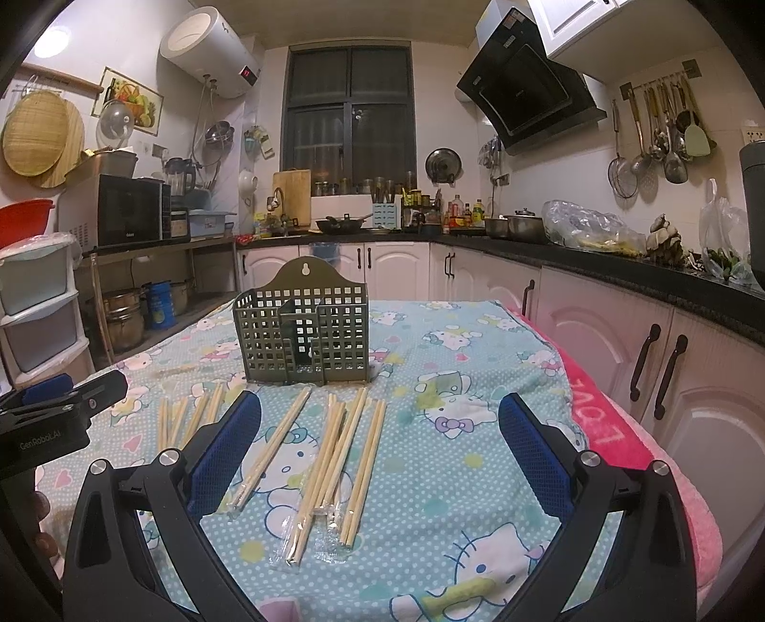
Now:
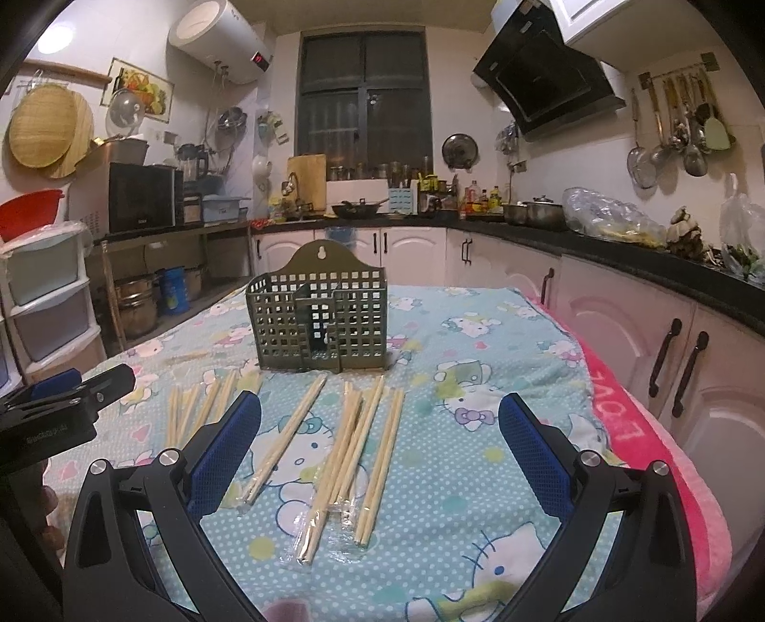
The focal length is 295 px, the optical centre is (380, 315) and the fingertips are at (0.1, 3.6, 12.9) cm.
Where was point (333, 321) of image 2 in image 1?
[317, 336]
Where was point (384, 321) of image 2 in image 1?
[366, 335]
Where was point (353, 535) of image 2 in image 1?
[338, 537]
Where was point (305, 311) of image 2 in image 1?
[290, 326]
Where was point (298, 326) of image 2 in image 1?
[283, 340]
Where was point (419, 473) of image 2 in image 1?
[400, 478]
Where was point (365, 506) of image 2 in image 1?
[349, 510]
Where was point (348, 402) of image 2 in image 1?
[332, 413]
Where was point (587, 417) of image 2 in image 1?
[566, 423]
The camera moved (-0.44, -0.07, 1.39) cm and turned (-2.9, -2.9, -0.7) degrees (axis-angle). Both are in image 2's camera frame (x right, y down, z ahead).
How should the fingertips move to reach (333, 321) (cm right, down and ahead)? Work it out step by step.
Same point in image 1: (317, 336)
Lens distortion: small
Corrected for the turn = (317, 336) rotated by (2.9, 2.9, 0.7) degrees = (332, 320)
Disparity in x = 332 - 333 = -1 px, too small to triangulate
Depth ~ 35.8 cm
Right of the camera = (x - centre x) * depth / focal length = (333 - 380) * 35.8 / 295 = -5.7 cm
Down from the camera = (y - centre y) * depth / focal length = (321 - 315) * 35.8 / 295 = 0.7 cm
From the fingertips = (right, down, depth) - fingertips = (-5.7, 0.7, 35.8) - (0.1, 3.6, 12.9) = (-5.8, -2.9, 22.9) cm
Would closing now pinch that exact spot? no
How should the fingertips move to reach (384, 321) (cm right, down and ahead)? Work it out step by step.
Same point in image 1: (366, 335)
Lens distortion: small
Corrected for the turn = (366, 335) rotated by (2.9, 2.9, 0.7) degrees = (381, 320)
Disparity in x = 381 - 384 = -3 px, too small to triangulate
Depth ~ 35.5 cm
Right of the camera = (x - centre x) * depth / focal length = (384 - 380) * 35.5 / 295 = 0.5 cm
Down from the camera = (y - centre y) * depth / focal length = (321 - 315) * 35.5 / 295 = 0.7 cm
From the fingertips = (right, down, depth) - fingertips = (0.5, 0.7, 35.5) - (0.1, 3.6, 12.9) = (0.4, -2.9, 22.6) cm
Would closing now pinch that exact spot? no
